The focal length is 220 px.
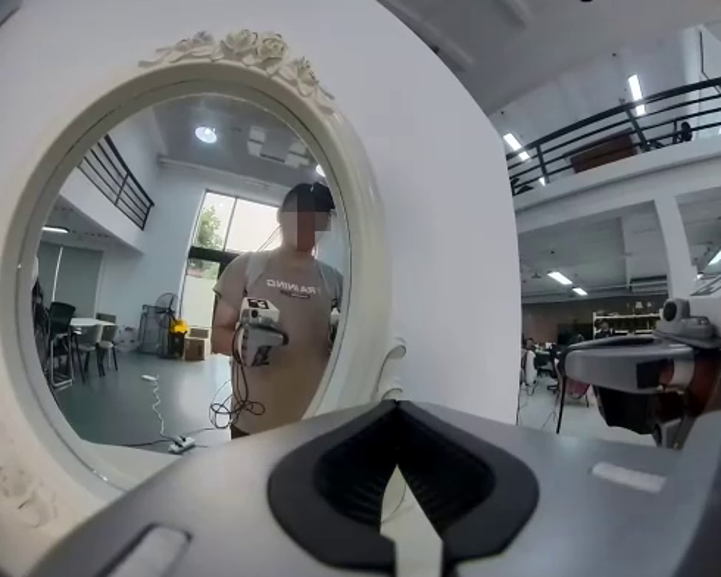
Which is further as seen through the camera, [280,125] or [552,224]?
[552,224]

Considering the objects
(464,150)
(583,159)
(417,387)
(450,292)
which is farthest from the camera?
(583,159)

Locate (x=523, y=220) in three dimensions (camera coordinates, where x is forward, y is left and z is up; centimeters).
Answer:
(230.3, -201.6, 89.7)

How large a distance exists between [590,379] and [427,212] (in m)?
0.405

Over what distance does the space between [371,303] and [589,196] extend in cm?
280.3

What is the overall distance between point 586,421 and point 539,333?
2.491m

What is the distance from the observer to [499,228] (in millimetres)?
609

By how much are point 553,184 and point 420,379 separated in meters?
2.856

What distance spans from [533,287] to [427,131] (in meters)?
5.816

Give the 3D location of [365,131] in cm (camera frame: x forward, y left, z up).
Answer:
(37.5, -0.2, 29.6)

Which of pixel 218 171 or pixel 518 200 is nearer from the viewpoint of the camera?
pixel 218 171

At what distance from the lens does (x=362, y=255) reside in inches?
11.09

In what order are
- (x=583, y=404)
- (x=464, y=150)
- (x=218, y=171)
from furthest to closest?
(x=583, y=404), (x=464, y=150), (x=218, y=171)

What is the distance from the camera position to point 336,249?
0.293 metres

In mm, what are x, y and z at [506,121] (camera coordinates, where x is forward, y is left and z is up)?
(3183, -2708, 3330)

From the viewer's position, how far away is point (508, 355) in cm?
57.0

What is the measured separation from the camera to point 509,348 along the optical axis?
0.577 meters

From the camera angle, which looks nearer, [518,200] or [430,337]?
[430,337]

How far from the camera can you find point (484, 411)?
487 mm

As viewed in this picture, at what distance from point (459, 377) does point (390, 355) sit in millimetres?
270

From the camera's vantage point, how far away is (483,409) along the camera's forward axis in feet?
1.588

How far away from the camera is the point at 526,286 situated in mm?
4604

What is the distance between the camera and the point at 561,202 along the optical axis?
5.988ft
